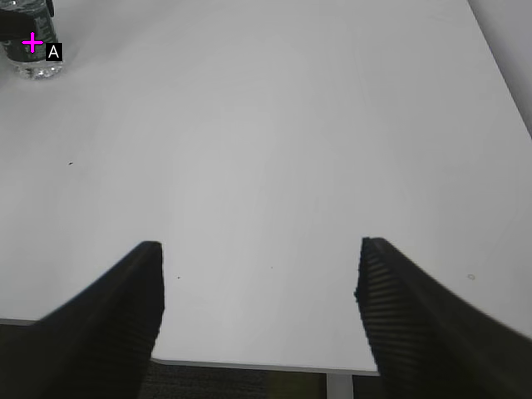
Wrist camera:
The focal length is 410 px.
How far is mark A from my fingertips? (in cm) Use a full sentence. The gap from the gripper tips to mark A is around 45.0 cm.
